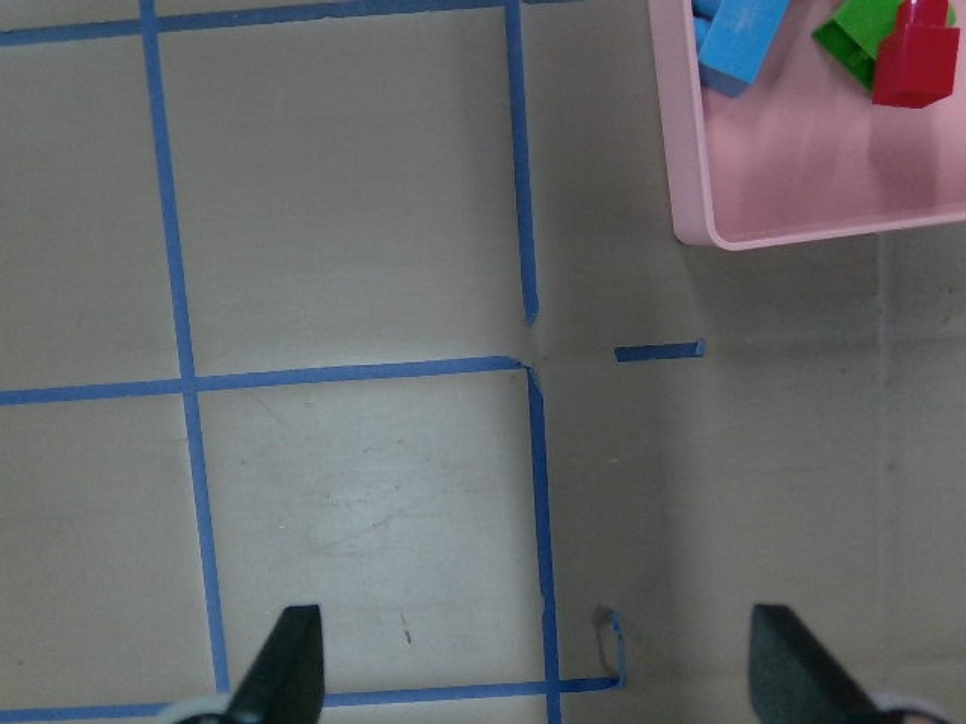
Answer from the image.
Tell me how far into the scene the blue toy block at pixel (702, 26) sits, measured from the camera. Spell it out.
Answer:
Forty-three centimetres.
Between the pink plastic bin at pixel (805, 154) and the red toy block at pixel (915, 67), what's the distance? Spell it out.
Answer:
Eight centimetres.
